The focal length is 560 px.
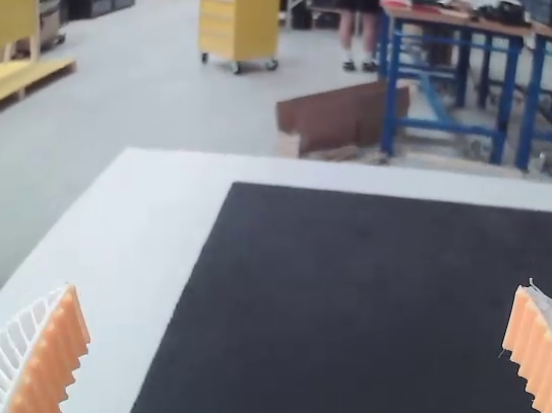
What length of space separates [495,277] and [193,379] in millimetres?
447

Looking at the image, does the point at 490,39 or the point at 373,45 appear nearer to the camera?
the point at 490,39

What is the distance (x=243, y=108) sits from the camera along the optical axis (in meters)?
3.655

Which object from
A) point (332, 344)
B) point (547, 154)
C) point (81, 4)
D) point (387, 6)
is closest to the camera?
point (332, 344)

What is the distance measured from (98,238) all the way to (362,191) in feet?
1.508

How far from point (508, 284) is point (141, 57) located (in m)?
4.790

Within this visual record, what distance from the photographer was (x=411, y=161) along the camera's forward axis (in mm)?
2884

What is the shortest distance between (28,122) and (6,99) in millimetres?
716

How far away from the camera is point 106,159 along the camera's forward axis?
284.3 centimetres

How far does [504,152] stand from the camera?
3.095 meters

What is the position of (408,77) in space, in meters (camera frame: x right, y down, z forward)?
(1.008, -0.993, 4.126)

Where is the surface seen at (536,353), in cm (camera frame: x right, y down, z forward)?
(5.7, 3.2, 10.8)

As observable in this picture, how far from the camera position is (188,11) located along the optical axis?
7.681 m

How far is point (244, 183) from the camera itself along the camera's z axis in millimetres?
989

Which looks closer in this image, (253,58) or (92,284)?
(92,284)

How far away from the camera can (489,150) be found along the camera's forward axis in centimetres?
313.3

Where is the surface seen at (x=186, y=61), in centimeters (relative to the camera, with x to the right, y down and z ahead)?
(-80.8, -129.8, 483.0)

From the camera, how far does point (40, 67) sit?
4.318 metres

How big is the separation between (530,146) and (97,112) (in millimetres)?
2720

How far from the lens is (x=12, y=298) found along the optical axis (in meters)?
0.664

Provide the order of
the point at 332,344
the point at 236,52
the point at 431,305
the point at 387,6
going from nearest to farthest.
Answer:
the point at 332,344, the point at 431,305, the point at 387,6, the point at 236,52

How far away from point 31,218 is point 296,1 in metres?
4.694

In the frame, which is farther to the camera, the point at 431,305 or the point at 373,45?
the point at 373,45
